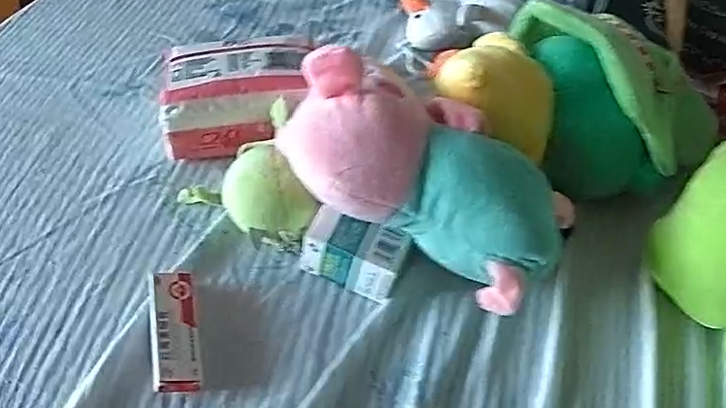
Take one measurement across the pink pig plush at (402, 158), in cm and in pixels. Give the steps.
Physical size ≈ 17.2 cm
Opposite edges: (307, 96), (558, 260)
Apparent size = √((558 - 307)² + (260 - 96)²) = 300 px
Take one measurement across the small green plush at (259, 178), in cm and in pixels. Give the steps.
Physical size ≈ 5.4 cm
Opposite edges: (237, 224), (275, 148)
Apparent size = √((275 - 237)² + (224 - 148)²) = 85 px
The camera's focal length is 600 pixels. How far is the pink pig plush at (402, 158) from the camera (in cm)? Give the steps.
Distance = focal length × physical size / apparent size = 600 × 17.2 / 300 = 34.4 cm
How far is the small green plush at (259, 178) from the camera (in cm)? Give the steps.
Distance = focal length × physical size / apparent size = 600 × 5.4 / 85 = 38.1 cm
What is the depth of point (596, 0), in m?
0.482
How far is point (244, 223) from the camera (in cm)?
37.7
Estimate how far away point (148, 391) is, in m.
0.336
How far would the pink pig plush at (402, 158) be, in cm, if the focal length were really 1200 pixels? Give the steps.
Distance = focal length × physical size / apparent size = 1200 × 17.2 / 300 = 68.8 cm
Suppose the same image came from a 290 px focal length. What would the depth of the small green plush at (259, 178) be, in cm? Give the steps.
Distance = focal length × physical size / apparent size = 290 × 5.4 / 85 = 18.4 cm
